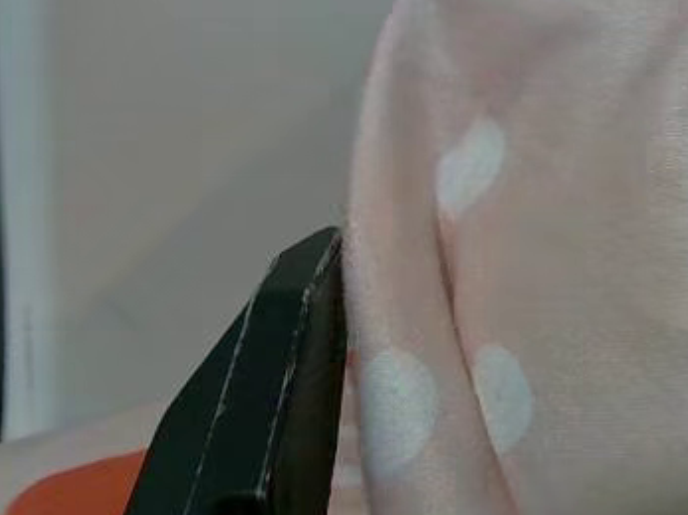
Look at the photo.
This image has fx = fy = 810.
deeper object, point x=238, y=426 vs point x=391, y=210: Point x=391, y=210
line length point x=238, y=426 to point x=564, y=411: 0.03 m
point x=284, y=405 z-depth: 0.08 m
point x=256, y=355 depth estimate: 0.09 m
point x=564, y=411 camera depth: 0.08 m
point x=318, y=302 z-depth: 0.10 m
